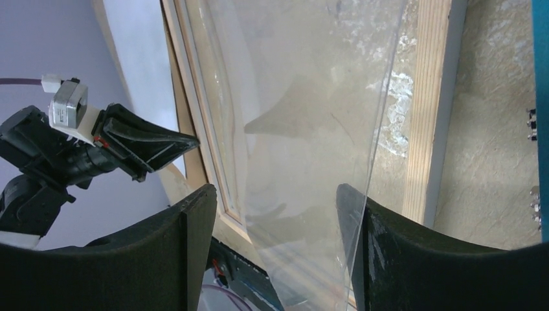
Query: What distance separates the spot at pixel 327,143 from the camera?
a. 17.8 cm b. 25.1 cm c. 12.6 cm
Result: b
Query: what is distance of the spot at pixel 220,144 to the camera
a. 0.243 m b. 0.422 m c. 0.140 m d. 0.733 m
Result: b
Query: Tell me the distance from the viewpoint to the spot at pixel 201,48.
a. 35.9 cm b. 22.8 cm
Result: a
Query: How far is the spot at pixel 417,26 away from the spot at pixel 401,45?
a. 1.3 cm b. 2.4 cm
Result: a
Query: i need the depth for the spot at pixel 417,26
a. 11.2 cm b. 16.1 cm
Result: b
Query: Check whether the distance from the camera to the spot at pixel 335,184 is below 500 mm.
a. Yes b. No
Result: a
